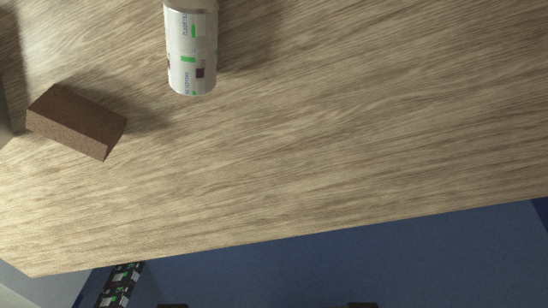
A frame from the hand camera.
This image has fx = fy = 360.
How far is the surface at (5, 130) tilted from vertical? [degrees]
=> About 0°
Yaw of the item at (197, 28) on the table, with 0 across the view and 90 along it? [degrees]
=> About 82°
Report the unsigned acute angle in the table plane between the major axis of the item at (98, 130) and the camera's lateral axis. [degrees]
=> About 29°
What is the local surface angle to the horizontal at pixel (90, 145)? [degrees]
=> About 0°
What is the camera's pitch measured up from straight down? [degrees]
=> About 43°
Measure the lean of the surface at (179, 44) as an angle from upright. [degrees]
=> About 79°
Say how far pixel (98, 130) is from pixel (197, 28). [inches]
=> About 10.5 in
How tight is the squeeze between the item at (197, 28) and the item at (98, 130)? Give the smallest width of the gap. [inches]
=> About 6.0 in
